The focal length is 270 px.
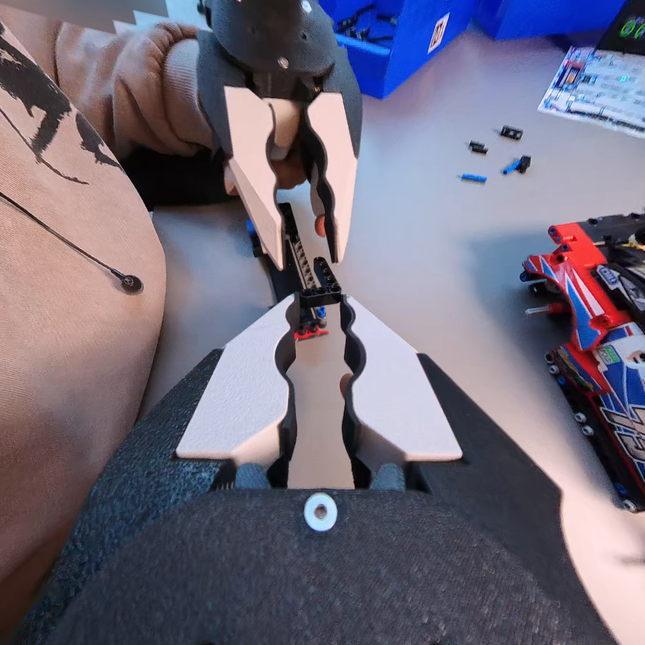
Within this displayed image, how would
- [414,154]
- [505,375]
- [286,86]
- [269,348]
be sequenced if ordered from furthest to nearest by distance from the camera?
[414,154]
[505,375]
[286,86]
[269,348]

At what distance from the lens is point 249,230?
0.236m

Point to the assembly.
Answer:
[300,254]

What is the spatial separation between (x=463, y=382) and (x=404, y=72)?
0.406 m

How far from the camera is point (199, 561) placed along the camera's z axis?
0.143 ft

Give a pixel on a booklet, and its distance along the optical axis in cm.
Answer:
(600, 87), 35.4 cm

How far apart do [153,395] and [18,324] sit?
0.273 ft

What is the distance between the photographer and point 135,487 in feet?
0.186

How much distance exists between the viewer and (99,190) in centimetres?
18.6

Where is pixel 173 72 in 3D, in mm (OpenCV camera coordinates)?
(-120, -201, 218)

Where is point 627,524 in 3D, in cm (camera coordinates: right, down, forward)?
(17.2, 11.4, 15.3)

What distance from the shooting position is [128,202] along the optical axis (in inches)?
8.02

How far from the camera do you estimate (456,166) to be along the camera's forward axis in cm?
29.4

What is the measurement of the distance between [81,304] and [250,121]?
0.142 m

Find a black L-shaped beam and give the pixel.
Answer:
(319, 291)

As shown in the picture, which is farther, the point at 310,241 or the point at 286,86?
the point at 310,241

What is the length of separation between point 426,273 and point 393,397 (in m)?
0.182

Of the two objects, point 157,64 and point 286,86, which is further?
point 157,64

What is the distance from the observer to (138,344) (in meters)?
0.178

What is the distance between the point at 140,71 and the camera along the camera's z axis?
220mm
